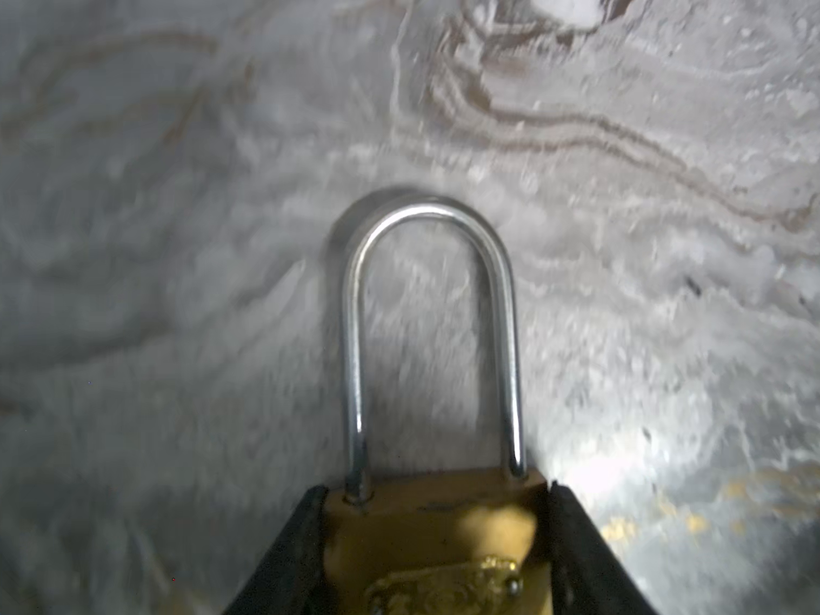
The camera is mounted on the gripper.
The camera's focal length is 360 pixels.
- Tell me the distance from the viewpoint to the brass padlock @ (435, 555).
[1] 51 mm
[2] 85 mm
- 2
